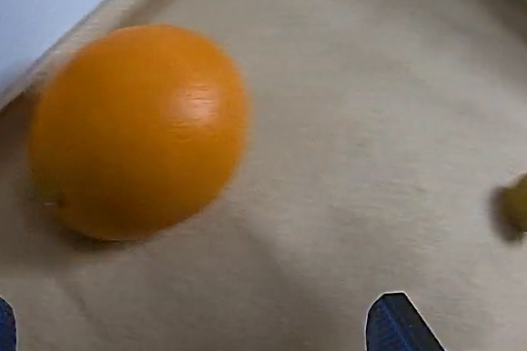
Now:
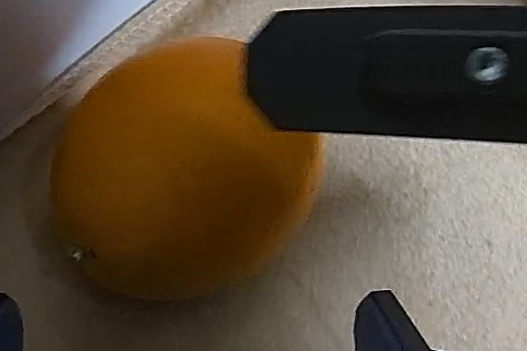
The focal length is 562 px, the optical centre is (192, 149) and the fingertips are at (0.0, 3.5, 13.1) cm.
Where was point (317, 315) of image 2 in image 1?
[266, 259]
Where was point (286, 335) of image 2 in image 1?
[241, 280]
